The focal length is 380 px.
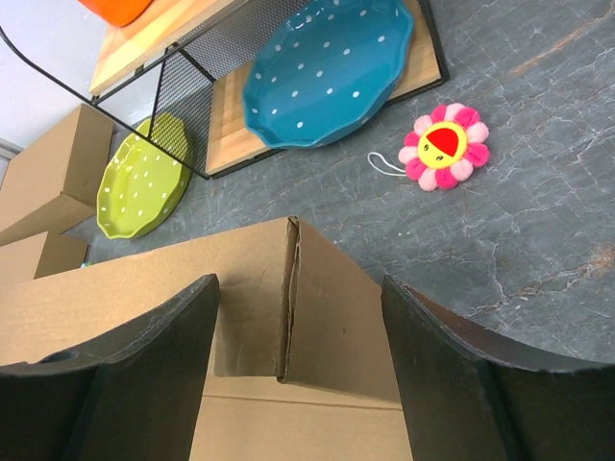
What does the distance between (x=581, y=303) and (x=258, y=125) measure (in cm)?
33.0

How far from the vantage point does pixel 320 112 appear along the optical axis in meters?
0.38

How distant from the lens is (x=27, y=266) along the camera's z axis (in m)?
0.53

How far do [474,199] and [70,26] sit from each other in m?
0.56

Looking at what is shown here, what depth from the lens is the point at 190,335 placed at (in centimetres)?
11.1

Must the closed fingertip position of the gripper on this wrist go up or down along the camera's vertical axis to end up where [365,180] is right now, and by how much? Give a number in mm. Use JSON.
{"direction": "up", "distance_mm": 69}

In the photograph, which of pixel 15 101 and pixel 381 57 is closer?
pixel 381 57

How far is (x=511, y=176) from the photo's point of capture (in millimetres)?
282

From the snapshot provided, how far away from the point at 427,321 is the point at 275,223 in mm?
71

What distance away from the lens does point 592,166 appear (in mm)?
255

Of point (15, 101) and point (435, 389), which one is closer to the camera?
point (435, 389)

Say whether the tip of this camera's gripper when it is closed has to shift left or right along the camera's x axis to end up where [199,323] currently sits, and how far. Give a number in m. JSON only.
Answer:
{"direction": "left", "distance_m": 0.032}

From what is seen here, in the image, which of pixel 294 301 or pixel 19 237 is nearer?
pixel 294 301

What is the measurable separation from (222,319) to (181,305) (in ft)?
0.12

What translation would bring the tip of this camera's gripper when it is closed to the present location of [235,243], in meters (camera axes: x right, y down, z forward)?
(-0.027, -0.016, 0.005)

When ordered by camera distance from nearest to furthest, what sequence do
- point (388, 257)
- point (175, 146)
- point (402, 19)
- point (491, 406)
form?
point (491, 406), point (388, 257), point (402, 19), point (175, 146)

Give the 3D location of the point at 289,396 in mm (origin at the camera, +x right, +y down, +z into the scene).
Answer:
(-13, 138, 313)

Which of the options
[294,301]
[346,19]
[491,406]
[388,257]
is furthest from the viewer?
[346,19]

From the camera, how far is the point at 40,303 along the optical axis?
229mm

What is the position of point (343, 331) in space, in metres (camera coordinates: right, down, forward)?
(0.017, 0.044, 0.165)

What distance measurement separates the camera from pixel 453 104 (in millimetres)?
305

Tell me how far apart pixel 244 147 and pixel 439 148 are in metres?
0.23

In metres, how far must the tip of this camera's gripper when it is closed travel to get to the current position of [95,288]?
0.12

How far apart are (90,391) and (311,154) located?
35.8 centimetres

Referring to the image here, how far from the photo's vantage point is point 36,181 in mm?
634

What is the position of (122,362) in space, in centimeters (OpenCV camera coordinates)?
(-3.5, 2.5, 7.1)

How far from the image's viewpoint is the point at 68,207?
0.59m
